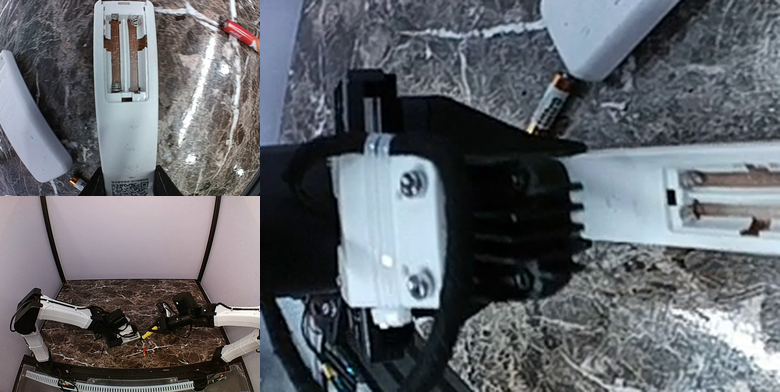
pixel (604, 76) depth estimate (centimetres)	27.2
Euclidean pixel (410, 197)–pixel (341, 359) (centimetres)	38.7
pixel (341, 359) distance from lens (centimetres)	49.7
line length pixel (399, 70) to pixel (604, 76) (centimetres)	21.2
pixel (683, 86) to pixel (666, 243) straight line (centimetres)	6.6
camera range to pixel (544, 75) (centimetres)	31.3
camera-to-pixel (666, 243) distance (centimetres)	22.6
